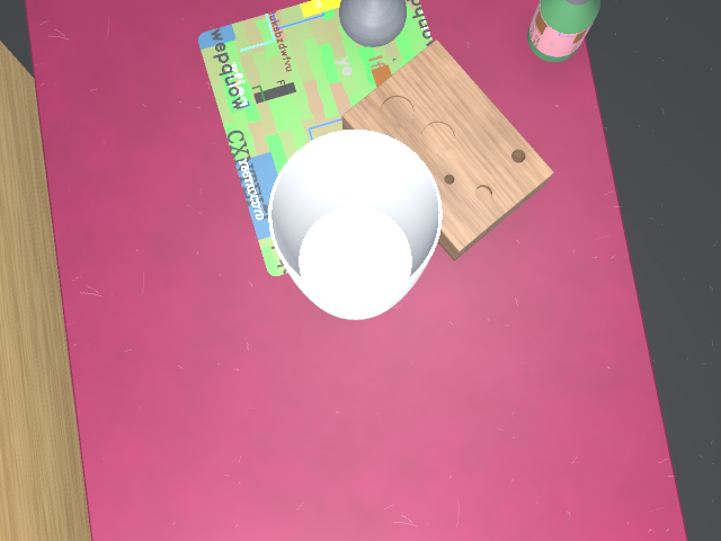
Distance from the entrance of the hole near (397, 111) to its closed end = 0.4 cm
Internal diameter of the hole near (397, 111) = 3.2 cm
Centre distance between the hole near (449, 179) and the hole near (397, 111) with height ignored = 8.1 cm
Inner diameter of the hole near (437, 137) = 3.2 cm
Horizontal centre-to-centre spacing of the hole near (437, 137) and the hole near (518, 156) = 7.8 cm
